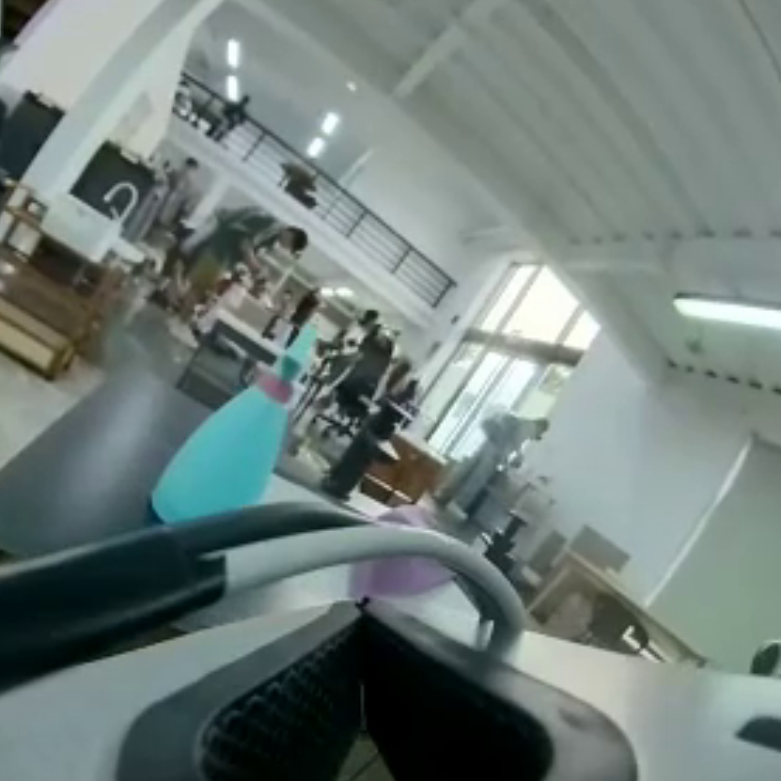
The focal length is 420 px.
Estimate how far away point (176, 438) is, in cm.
50.4
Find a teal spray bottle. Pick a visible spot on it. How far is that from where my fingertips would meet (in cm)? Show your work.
Where the fingertips would meet: at (371, 587), depth ≈ 11.0 cm
Teal spray bottle: at (224, 463), depth ≈ 32.6 cm
Forward = object depth − fingertip depth = 32.6 − 11.0 = 21.6 cm
Right of the fingertips ≈ -10.1 cm
Down from the fingertips ≈ 0.4 cm
Straight-line distance = √(forward² + right² + down²) = √(21.6² + (-10.1)² + 0.4²) = 23.8 cm
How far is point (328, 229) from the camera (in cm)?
427.6
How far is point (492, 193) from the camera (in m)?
2.915
